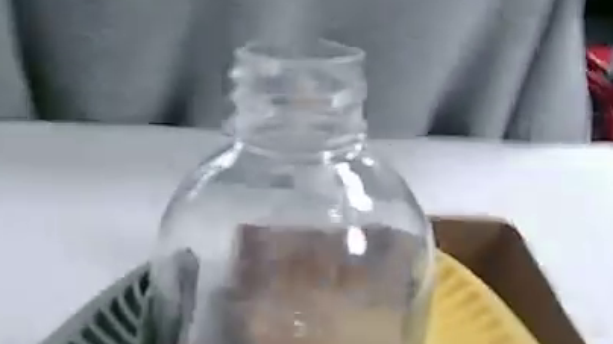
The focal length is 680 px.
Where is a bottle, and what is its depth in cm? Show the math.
Pixel: (292, 267)
Opposite edges: (154, 262), (431, 262)
Apparent size = 431 - 154 = 277 px
Physical size ≈ 4.1 cm
Distance = focal length × physical size / apparent size = 680 × 4.1 / 277 = 10.1 cm
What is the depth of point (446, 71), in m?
0.54
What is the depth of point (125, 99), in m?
0.54
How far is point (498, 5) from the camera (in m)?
0.52
